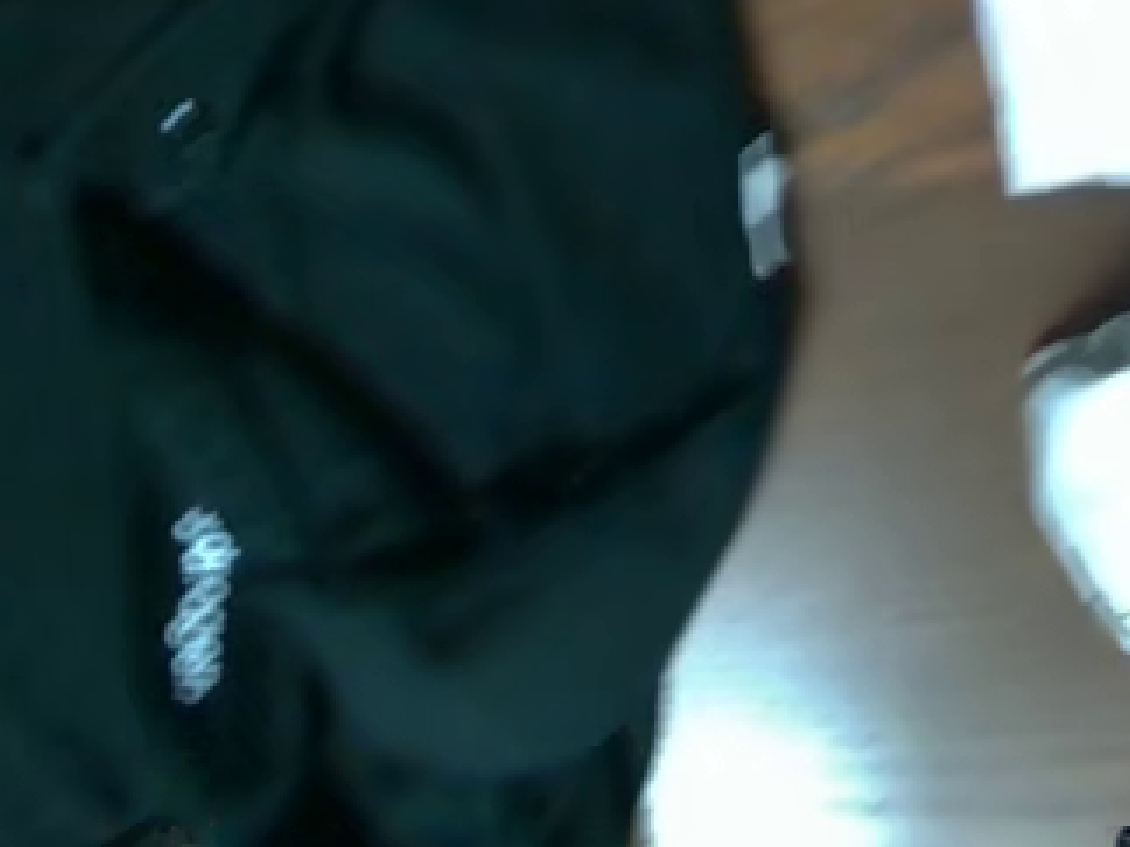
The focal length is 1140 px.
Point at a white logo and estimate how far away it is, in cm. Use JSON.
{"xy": [211, 551], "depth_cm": 33.3}
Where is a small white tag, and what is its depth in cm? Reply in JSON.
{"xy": [764, 169], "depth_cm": 27.8}
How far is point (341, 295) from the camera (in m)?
0.311
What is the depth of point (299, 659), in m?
0.327
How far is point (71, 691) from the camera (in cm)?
36.0
